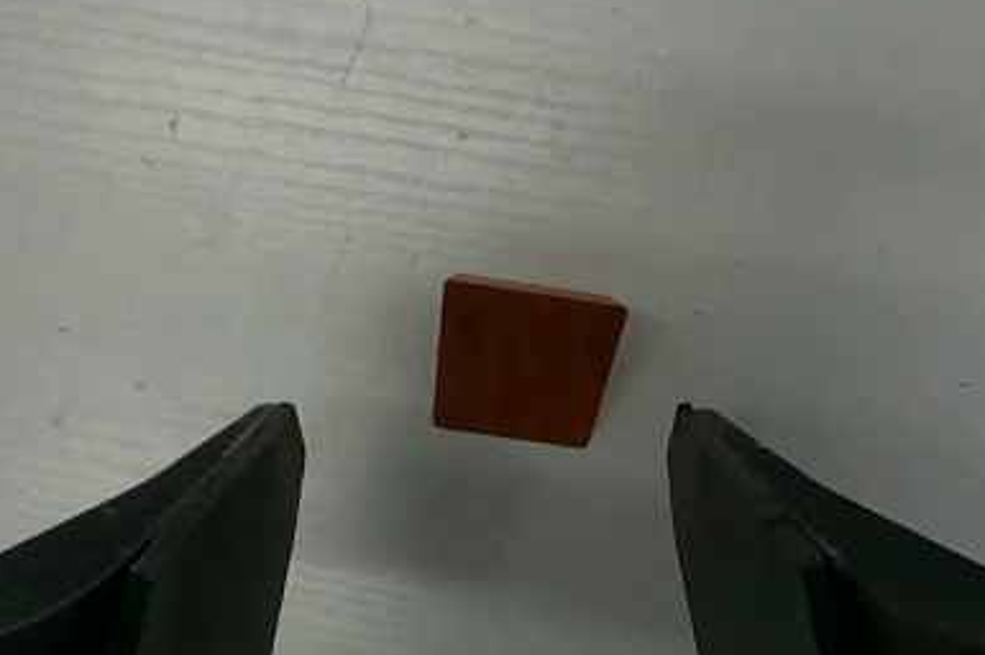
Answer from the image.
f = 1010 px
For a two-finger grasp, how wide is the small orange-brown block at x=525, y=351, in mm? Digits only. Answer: 30
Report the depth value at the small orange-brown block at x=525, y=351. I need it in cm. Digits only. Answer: 17.6
